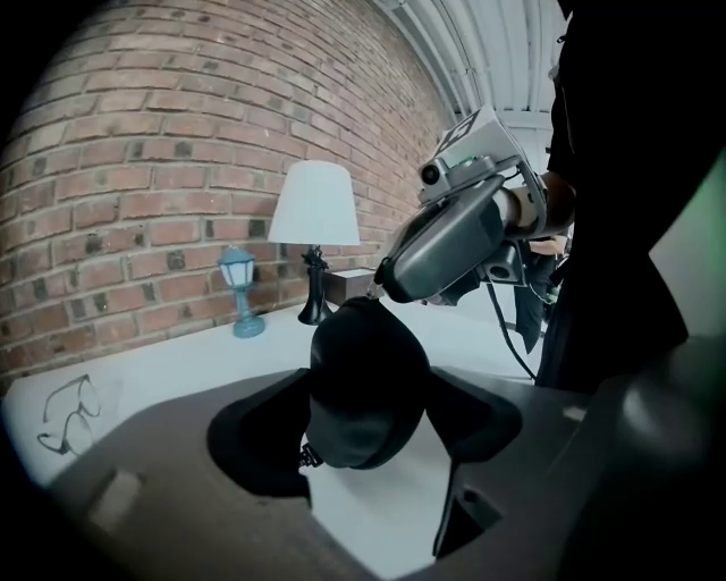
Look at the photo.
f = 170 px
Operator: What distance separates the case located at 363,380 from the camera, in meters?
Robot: 0.085 m.
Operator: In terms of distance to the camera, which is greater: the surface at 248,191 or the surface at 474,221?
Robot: The surface at 248,191.
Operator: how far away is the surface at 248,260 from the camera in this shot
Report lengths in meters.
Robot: 0.295 m.
